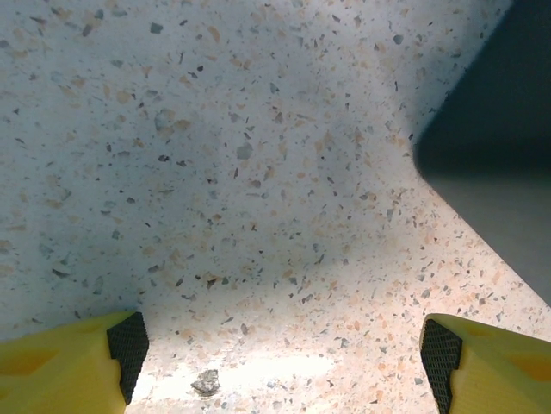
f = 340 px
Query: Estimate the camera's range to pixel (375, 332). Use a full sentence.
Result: In this image, the depth of pixel (375, 332) is roughly 4.7 in.
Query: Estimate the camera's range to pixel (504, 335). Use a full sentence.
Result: In this image, the depth of pixel (504, 335) is roughly 2.9 in.
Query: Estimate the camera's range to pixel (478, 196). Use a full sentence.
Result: In this image, the depth of pixel (478, 196) is roughly 3.7 in.
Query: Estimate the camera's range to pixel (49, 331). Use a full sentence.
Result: In this image, the depth of pixel (49, 331) is roughly 3.0 in.
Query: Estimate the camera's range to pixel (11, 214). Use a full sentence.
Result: In this image, the depth of pixel (11, 214) is roughly 3.2 in.
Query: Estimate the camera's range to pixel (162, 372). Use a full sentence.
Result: In this image, the depth of pixel (162, 372) is roughly 3.9 in.
